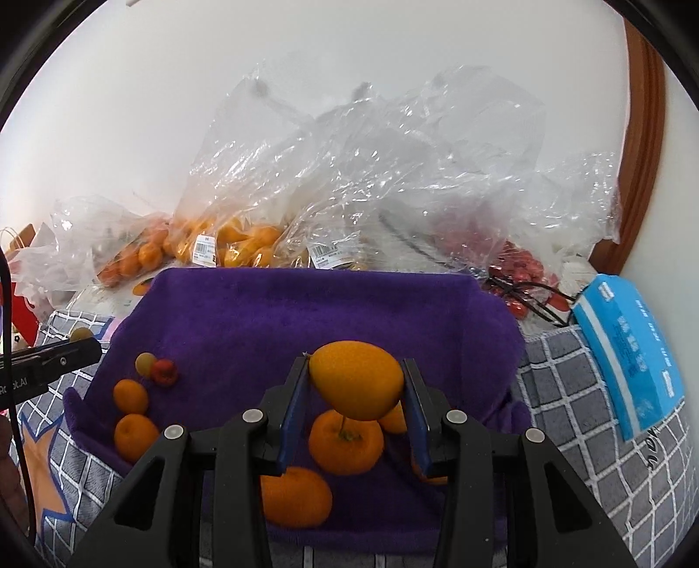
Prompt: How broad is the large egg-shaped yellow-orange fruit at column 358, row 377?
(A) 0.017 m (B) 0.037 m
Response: (B) 0.037 m

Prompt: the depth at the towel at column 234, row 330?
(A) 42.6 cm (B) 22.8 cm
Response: (B) 22.8 cm

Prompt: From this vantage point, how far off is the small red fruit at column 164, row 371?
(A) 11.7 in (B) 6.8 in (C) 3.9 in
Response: (B) 6.8 in

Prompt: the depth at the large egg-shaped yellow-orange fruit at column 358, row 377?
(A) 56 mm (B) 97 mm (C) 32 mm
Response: (B) 97 mm

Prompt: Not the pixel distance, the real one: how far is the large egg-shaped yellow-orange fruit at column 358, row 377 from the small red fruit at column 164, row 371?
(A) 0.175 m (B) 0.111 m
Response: (A) 0.175 m

